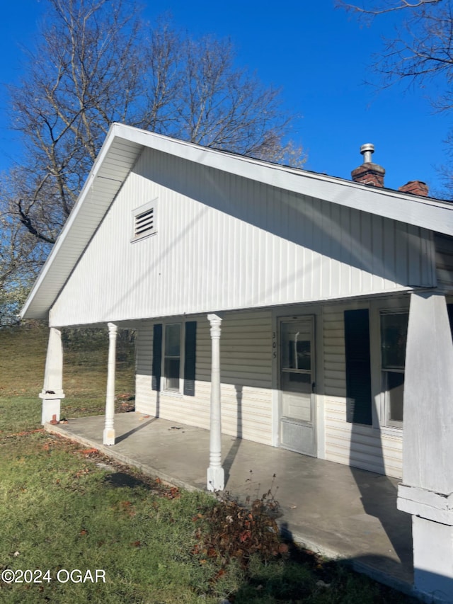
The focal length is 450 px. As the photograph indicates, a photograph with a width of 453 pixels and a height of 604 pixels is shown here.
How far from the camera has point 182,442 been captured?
8625 mm

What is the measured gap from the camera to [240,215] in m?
5.74

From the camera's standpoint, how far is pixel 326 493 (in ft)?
18.3

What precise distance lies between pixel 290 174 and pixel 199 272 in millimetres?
2353

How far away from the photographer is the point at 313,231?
4.65 m

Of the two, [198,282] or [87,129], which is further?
[87,129]

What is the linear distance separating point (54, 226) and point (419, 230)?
20572 mm

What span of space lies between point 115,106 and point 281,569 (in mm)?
21446

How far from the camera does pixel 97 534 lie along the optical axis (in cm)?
463

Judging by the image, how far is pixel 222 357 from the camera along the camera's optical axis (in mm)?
9477

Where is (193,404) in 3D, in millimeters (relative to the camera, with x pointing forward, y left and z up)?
(10344, 760, -2368)

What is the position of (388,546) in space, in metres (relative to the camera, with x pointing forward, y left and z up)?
(4.11, -1.49, -2.24)

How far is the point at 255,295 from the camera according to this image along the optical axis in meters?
5.34

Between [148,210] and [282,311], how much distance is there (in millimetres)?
3008

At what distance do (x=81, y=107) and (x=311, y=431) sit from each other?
59.9 feet

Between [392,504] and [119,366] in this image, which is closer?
[392,504]

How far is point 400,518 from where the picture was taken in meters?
4.80

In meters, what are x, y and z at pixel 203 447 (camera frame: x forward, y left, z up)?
(8.21, 0.42, -2.66)

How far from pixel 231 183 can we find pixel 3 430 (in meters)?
8.36

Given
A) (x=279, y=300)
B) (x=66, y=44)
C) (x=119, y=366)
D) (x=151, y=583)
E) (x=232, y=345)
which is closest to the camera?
(x=151, y=583)

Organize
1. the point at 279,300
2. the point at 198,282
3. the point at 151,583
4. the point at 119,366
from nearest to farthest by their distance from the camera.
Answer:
1. the point at 151,583
2. the point at 279,300
3. the point at 198,282
4. the point at 119,366

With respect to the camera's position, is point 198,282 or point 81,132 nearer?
point 198,282

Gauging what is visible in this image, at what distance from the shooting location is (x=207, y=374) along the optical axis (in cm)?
994
